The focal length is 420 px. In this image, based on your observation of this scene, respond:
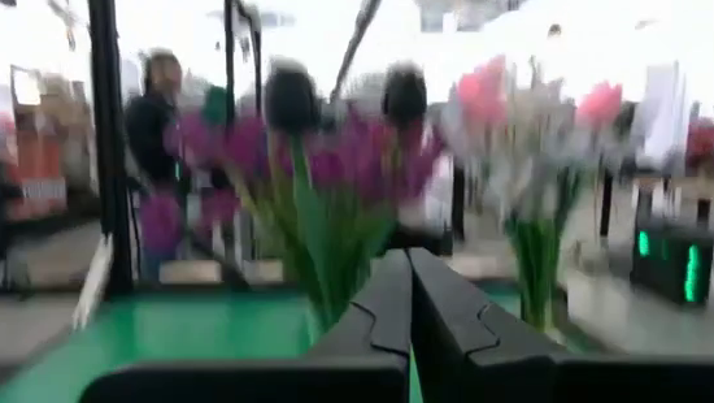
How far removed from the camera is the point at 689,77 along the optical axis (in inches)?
156.78

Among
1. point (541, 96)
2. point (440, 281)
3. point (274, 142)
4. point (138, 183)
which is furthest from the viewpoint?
point (138, 183)

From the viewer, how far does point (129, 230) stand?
757mm

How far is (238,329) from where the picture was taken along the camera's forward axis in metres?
0.636

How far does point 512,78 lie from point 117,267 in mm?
738

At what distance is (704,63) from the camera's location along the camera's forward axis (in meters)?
3.912

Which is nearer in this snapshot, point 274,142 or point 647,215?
point 274,142

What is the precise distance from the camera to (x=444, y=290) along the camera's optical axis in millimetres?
80

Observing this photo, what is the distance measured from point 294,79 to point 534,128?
6.98 inches

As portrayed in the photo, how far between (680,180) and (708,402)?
484.5 centimetres

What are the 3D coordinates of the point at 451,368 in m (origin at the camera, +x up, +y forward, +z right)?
(-0.027, 0.067, 0.015)

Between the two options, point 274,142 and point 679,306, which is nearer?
point 274,142

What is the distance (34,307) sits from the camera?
0.711 metres

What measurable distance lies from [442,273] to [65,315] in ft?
2.587

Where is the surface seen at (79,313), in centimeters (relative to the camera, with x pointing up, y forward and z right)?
(-17.6, 65.7, -43.5)

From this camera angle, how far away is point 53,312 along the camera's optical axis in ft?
2.270

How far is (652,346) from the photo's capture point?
2696mm
